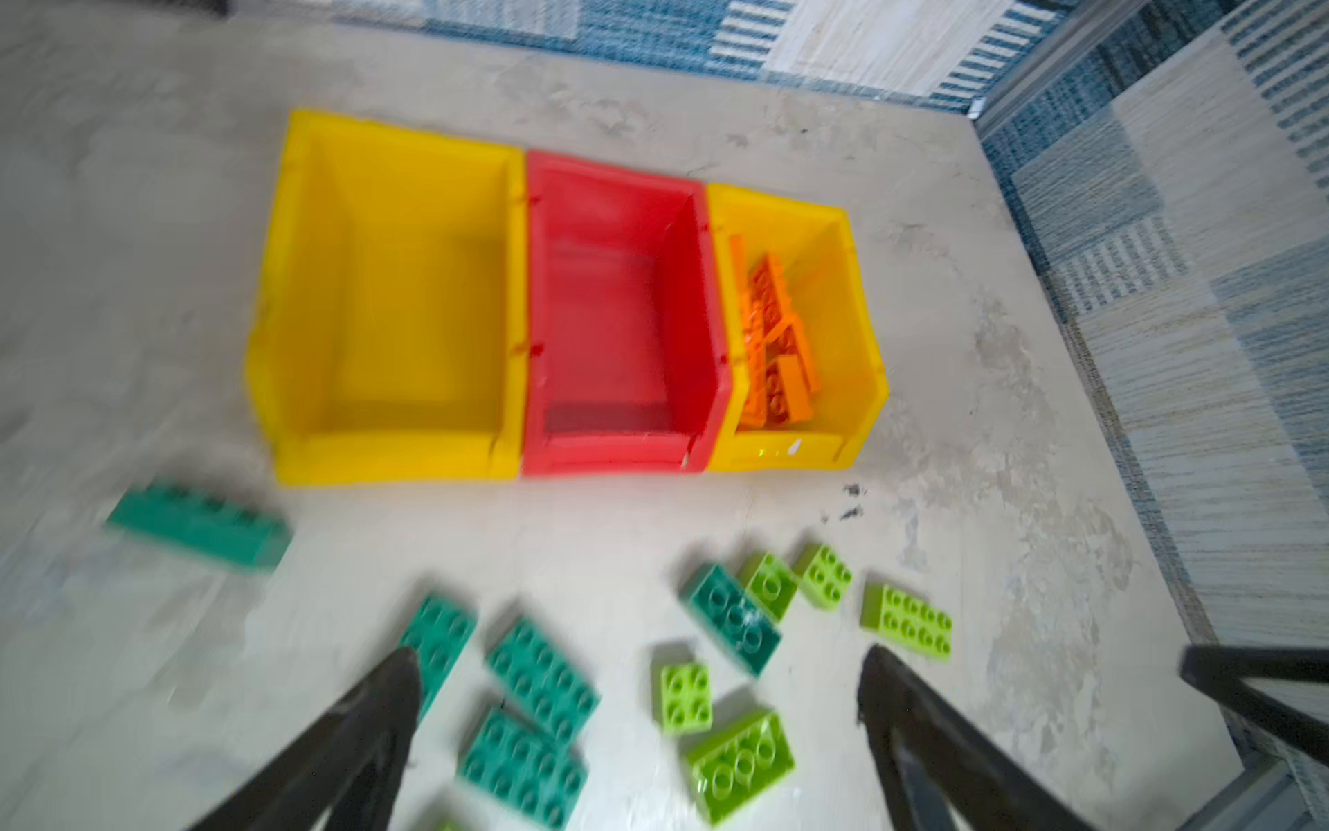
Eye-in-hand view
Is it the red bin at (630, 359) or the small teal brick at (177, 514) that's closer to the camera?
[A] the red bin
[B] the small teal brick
B
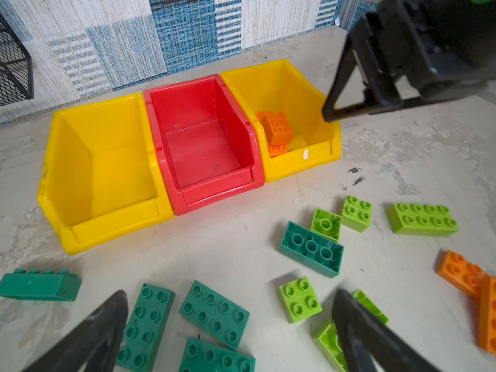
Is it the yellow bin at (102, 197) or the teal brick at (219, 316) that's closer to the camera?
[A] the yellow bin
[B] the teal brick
B
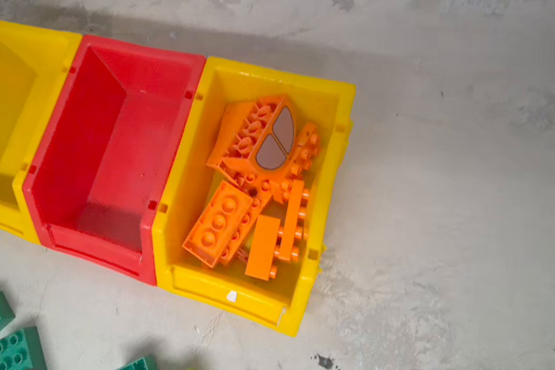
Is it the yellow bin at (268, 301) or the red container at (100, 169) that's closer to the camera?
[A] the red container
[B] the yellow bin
B
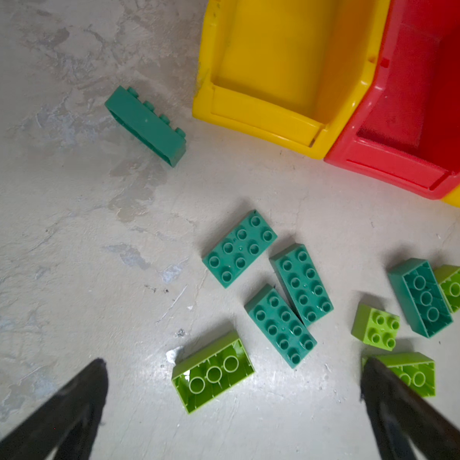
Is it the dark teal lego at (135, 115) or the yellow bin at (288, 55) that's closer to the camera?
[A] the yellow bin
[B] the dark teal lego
B
